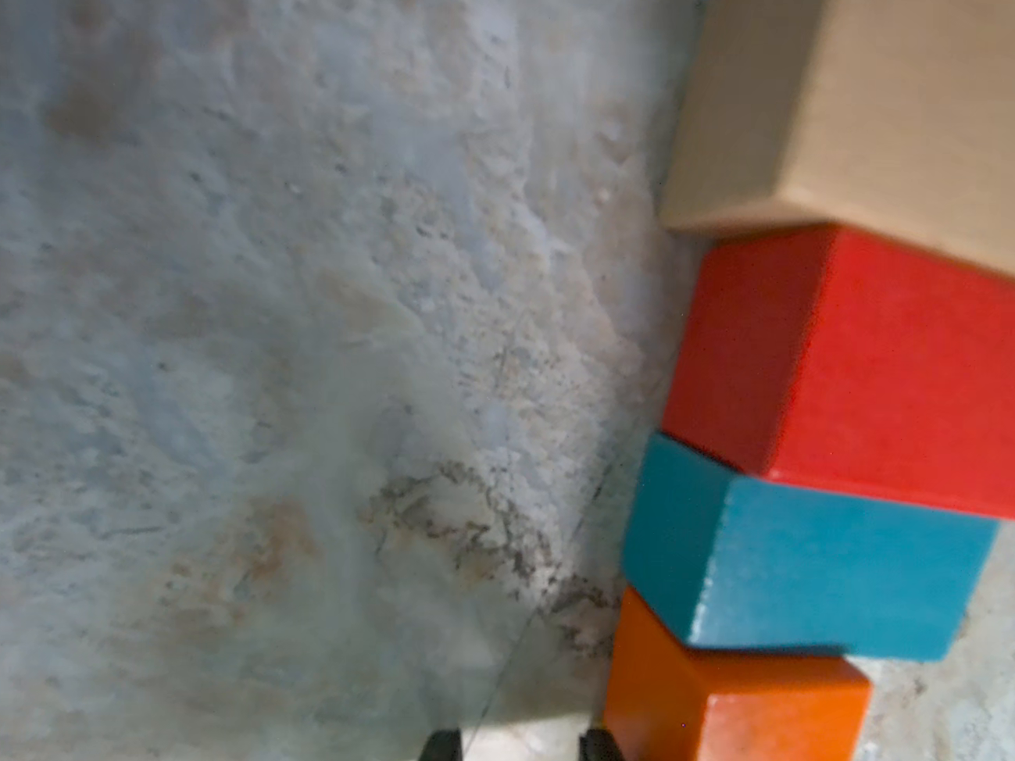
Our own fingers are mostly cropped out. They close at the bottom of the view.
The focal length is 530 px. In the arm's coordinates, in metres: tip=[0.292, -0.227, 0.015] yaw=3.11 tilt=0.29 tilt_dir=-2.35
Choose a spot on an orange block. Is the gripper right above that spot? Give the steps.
Orange block: at (741, 751)
Going straight down, the gripper lands at: (508, 724)
Offset right in the picture ≈ 0.029 m
Offset up in the picture ≈ 0.015 m (measured in the arm's xy plane; from this camera angle, the point appears below the landing spot)
Picture right, in the arm's axes = (cos(yaw), sin(yaw)) = (cos(3.11), sin(3.11)) = (-1.000, 0.032)
Picture up, in the arm's axes = (-sin(yaw), cos(yaw)) = (-0.032, -1.000)
Move = offset right × picture right + offset up × picture up = 0.029 × (-1.000, 0.032) + 0.015 × (-0.032, -1.000) = (-0.029, -0.014) m
Target = tip + move = (0.292, -0.227) + (-0.029, -0.014) = (0.263, -0.241) m
Distance to move = √((-0.029)² + (-0.014)²) = 0.032 m
Lined up (within 0.02 m)? 0.032 ≥ 0.02, so no
